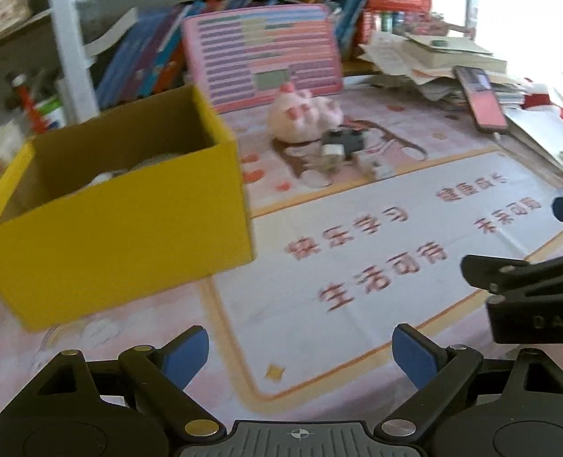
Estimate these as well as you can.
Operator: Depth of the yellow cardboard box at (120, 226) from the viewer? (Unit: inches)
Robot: The yellow cardboard box at (120, 226) sits about 9.1 inches away.
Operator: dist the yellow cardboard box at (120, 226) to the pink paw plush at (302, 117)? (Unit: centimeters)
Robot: Approximately 30.3 centimeters.
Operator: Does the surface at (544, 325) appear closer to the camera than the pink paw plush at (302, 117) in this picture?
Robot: yes
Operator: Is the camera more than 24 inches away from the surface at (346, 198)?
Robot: no
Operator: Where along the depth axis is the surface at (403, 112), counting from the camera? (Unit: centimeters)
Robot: Estimated at 59.3 centimeters.
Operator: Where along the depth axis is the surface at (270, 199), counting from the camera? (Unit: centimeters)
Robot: About 38.2 centimeters.
